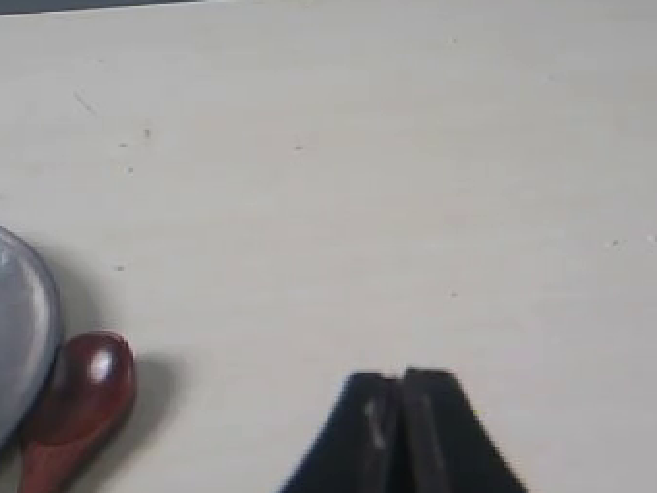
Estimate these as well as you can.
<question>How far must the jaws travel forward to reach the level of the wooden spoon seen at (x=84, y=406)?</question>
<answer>190 millimeters along the approach axis.</answer>
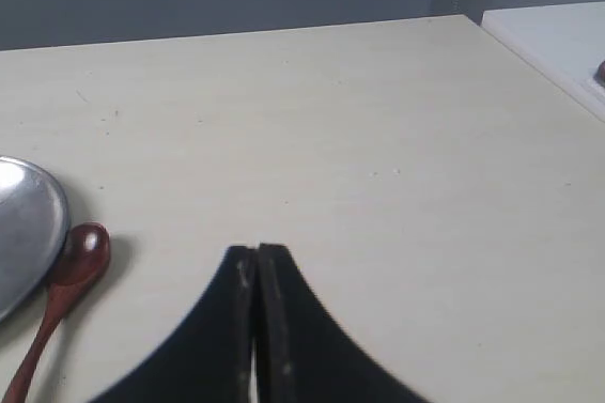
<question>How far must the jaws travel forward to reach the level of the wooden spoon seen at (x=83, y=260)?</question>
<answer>193 millimeters along the approach axis.</answer>
